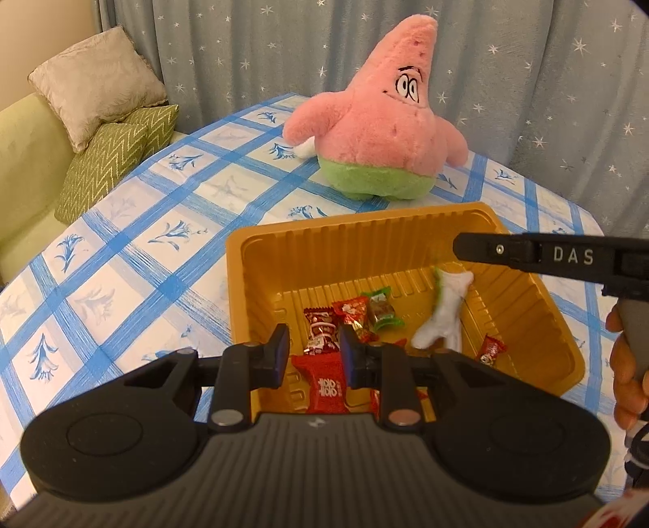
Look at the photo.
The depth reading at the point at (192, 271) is 30.2 cm.
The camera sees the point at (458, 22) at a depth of 42.9 cm.
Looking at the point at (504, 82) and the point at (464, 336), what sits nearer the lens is the point at (464, 336).
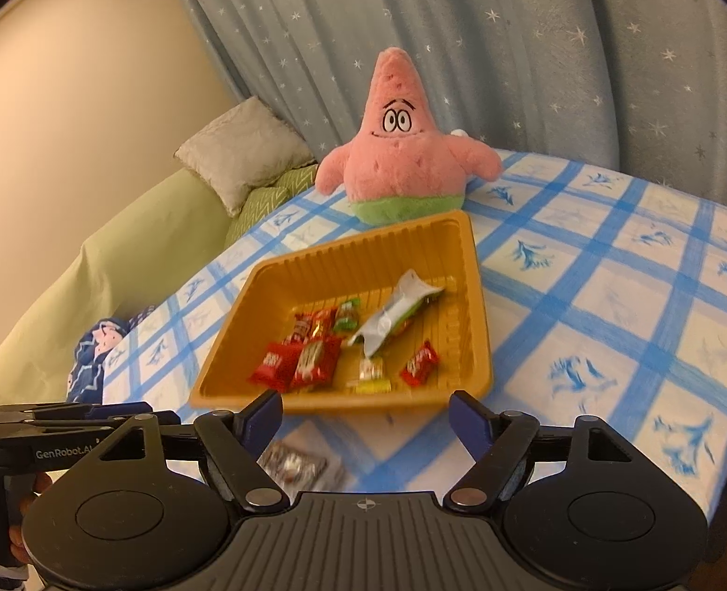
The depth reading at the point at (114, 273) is 115.8 cm.
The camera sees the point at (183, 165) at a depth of 134.0 cm.
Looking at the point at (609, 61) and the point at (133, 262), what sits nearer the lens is the point at (609, 61).
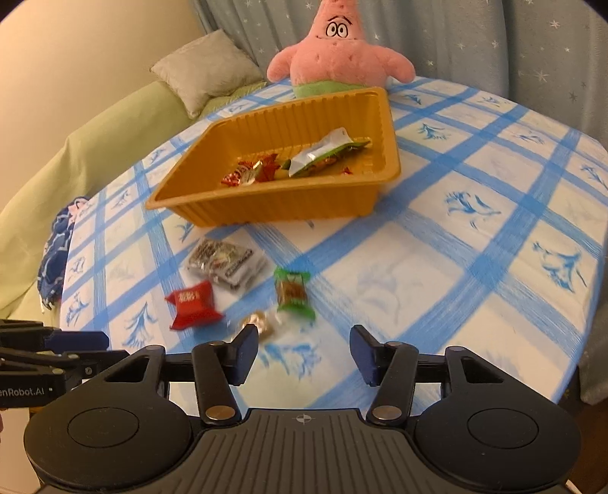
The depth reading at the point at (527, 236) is 20.4 cm.
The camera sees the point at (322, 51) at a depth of 35.3 cm.
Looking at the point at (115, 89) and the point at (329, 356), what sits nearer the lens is the point at (329, 356).
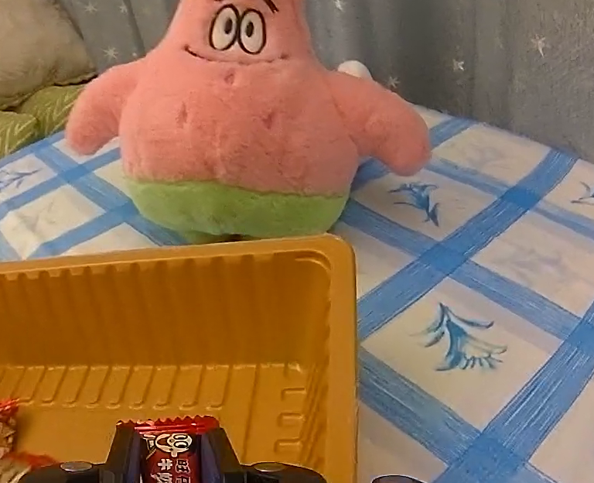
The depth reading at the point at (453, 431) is 27.3 cm.
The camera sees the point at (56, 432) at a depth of 29.1 cm.
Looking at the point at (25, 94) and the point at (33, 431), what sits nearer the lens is the point at (33, 431).
